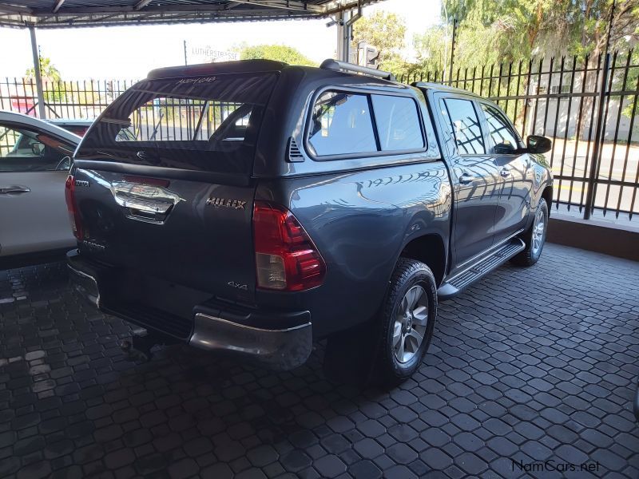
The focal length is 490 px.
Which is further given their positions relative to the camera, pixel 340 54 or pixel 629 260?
pixel 340 54

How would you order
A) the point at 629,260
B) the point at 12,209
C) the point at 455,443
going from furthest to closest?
the point at 629,260 > the point at 12,209 > the point at 455,443

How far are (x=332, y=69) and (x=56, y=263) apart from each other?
4277mm

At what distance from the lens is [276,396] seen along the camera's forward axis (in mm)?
3178

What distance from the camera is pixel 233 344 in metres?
2.38

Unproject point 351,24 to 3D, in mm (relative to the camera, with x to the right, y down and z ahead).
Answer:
(686, -4568, 10383)

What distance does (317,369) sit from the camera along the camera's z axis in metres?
3.53

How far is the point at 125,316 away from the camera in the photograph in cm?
295

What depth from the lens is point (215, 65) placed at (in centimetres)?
291

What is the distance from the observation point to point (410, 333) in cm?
334

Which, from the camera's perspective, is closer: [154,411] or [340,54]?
[154,411]

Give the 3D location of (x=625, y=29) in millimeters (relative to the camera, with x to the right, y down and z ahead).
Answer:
(15582, -10694, 24953)

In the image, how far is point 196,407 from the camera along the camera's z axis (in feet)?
9.97

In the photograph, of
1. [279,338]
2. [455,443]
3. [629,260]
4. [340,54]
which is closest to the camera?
[279,338]

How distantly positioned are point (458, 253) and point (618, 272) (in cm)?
308

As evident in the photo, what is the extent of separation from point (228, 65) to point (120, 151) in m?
0.84

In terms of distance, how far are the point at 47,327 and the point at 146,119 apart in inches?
83.6

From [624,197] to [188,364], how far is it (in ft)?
41.4

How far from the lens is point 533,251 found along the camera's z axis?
19.5 ft

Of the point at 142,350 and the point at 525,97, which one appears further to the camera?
the point at 525,97

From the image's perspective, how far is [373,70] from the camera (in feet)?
11.3

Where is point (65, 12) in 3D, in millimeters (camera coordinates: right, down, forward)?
(-5610, -5011, 10789)

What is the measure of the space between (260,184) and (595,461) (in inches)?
89.7
